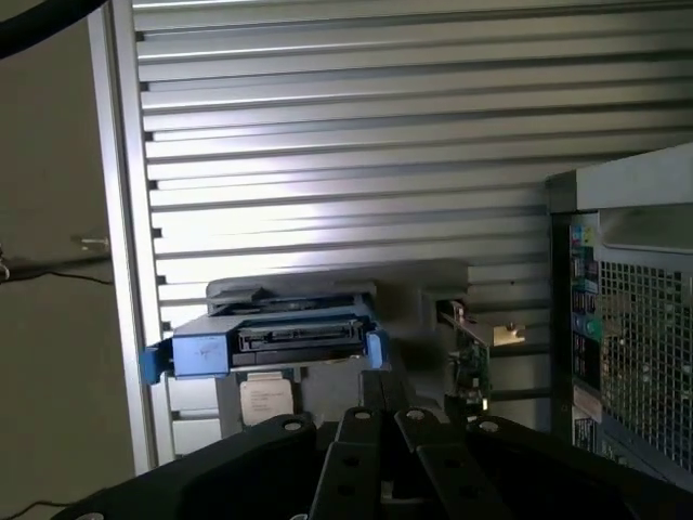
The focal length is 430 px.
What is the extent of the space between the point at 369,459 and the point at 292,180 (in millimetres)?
295

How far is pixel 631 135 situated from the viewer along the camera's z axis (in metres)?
0.350

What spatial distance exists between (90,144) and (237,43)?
108.7cm

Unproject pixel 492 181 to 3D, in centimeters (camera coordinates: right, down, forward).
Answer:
(12.2, -6.9, 35.5)

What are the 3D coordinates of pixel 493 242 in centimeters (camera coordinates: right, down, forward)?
(12.4, -1.9, 35.9)

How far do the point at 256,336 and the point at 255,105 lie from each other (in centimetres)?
22.2

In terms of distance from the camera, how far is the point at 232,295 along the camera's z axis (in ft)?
1.075

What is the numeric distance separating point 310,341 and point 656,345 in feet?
0.684

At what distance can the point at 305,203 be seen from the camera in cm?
35.6

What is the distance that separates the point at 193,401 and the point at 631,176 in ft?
1.199

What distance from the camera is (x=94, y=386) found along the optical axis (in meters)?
1.251

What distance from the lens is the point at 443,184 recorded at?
0.355m

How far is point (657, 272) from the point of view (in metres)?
0.246

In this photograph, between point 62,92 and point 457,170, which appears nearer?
point 457,170

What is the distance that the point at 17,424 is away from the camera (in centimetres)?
127.5

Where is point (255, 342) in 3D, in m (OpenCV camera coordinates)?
(-0.044, 0.038, 0.207)

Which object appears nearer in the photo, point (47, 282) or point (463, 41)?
point (463, 41)

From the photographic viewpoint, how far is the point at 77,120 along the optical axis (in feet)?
3.955

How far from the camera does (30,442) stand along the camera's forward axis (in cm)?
127.7

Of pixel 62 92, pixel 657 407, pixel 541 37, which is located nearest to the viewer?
pixel 657 407

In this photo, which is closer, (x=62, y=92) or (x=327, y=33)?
(x=327, y=33)

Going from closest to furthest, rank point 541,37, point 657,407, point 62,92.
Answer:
point 657,407, point 541,37, point 62,92

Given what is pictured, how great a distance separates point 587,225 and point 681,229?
0.091 m
